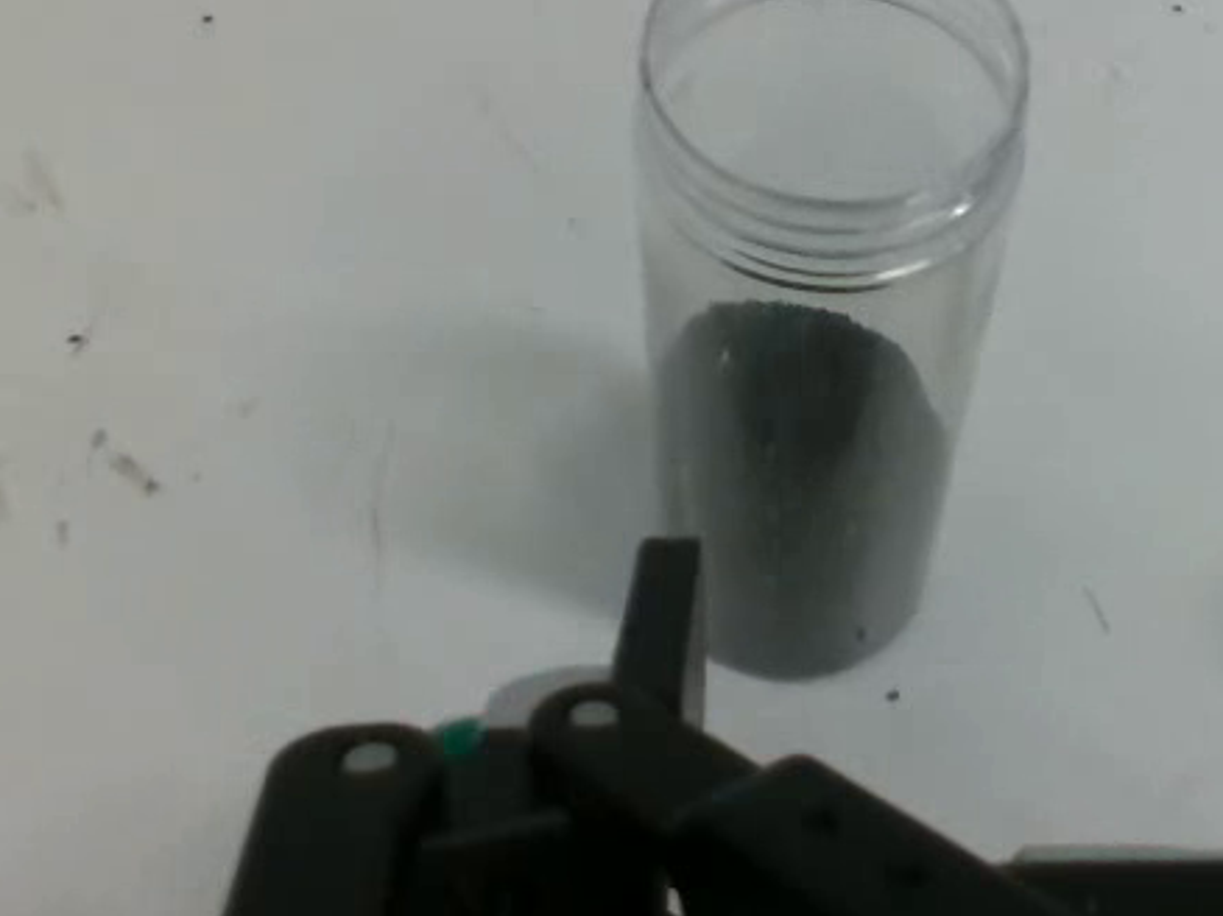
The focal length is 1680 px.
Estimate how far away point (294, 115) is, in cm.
48.0
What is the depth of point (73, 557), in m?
0.407
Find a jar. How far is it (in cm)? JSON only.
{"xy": [836, 74], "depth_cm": 27.0}
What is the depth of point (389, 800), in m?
0.124
